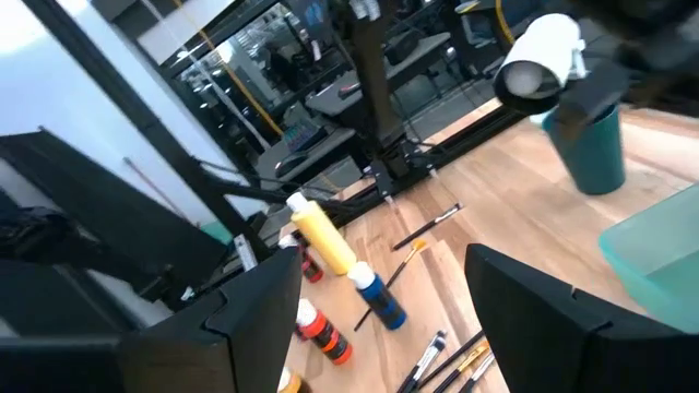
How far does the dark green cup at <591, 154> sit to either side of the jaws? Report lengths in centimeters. 26.6 centimeters right
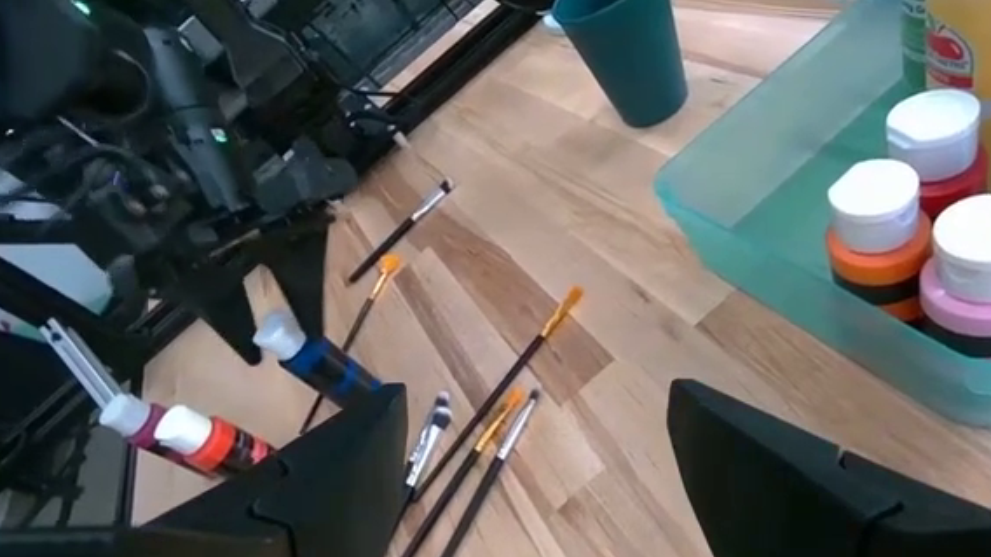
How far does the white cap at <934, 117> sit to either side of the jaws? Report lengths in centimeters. 14.7 centimeters right
